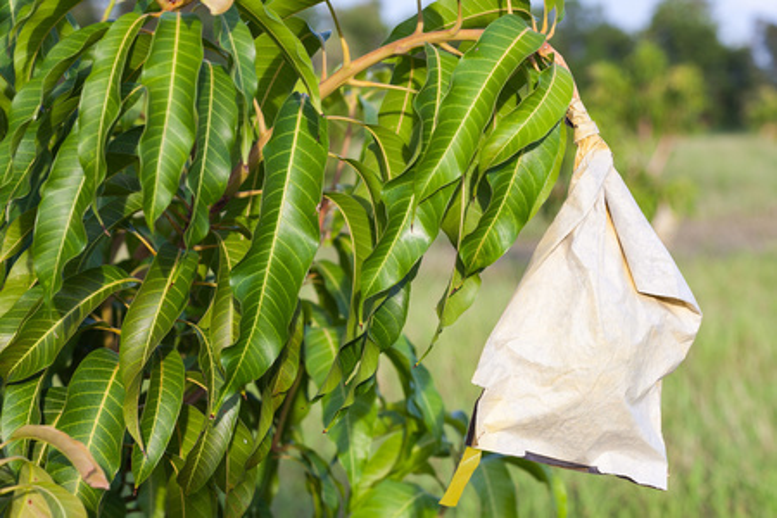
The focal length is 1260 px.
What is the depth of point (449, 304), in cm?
100.5
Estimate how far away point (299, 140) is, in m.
0.969
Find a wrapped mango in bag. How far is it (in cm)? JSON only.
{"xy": [586, 335], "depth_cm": 96.1}
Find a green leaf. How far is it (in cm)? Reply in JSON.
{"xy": [280, 240], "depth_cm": 94.3}
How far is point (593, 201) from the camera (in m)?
0.974
